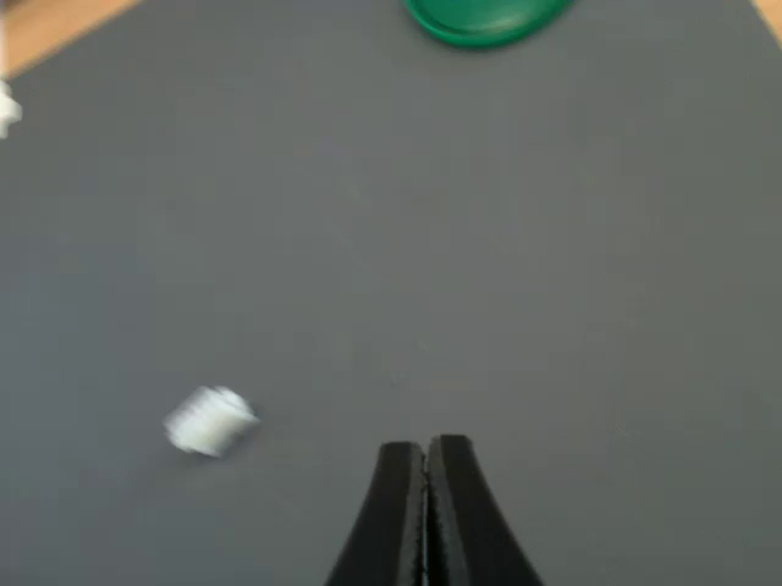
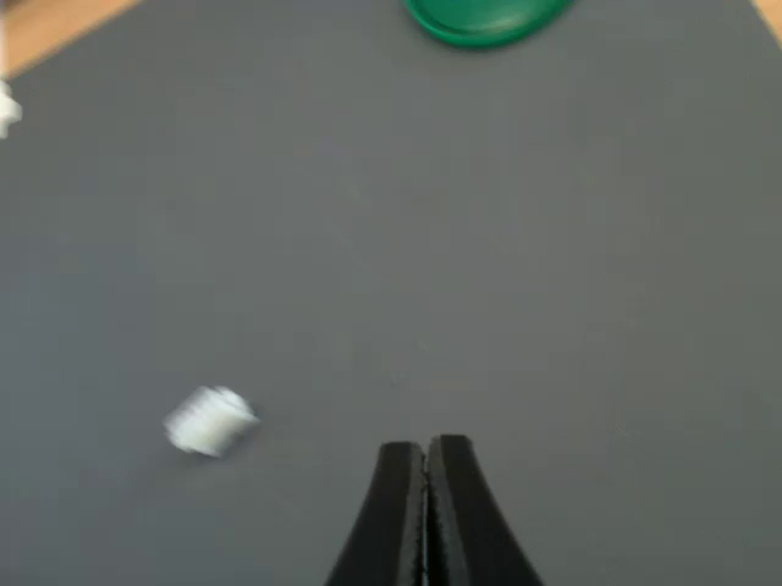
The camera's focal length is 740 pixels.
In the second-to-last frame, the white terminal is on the left.
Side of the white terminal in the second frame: left.
